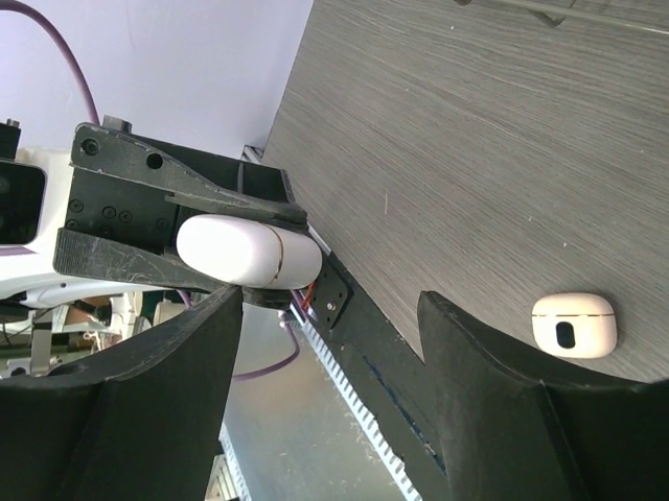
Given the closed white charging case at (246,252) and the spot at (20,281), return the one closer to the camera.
the closed white charging case at (246,252)
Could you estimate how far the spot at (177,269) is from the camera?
176 millimeters
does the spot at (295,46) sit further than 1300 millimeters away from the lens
nope
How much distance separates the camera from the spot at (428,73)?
417 millimeters
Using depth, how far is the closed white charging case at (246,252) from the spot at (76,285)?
375 millimeters
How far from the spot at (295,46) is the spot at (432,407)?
605 millimeters
